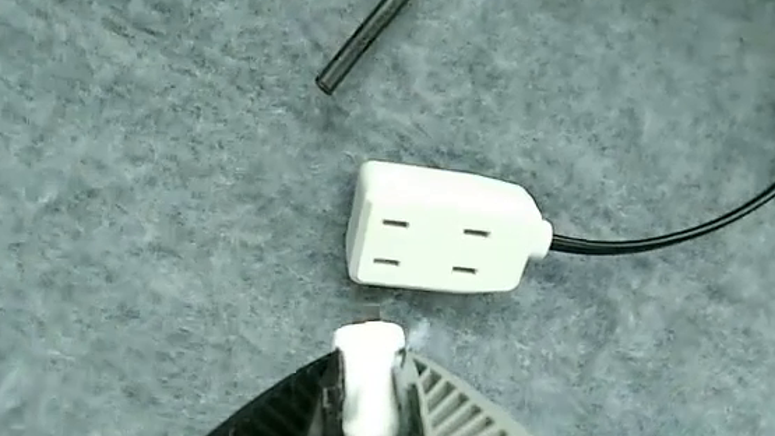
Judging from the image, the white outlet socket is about 5.7 cm long.
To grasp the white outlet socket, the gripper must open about 3.3 cm.
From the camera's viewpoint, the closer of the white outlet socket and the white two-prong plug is the white two-prong plug.
